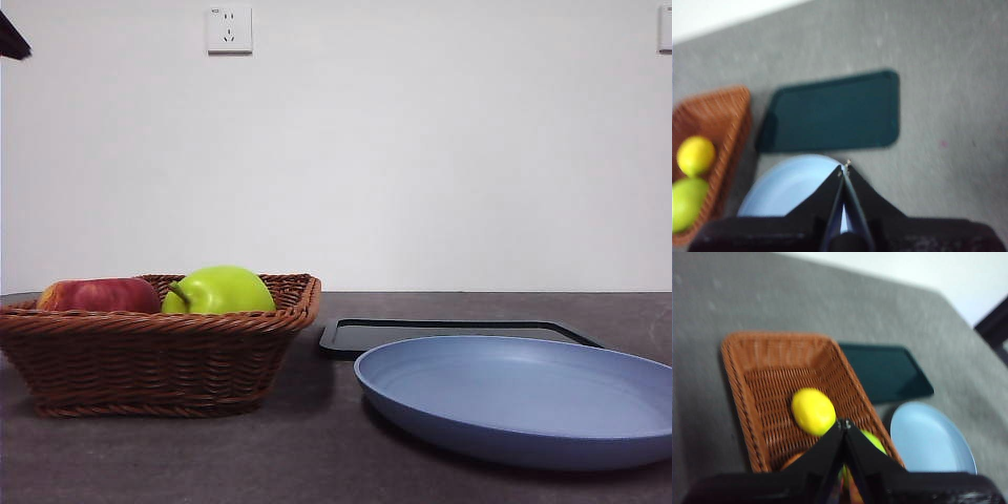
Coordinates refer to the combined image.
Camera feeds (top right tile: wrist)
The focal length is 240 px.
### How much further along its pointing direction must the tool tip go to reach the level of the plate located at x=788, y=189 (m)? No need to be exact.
0.21 metres.

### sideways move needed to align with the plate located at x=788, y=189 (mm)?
Left: 89 millimetres.

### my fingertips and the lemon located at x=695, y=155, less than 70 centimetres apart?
Yes.

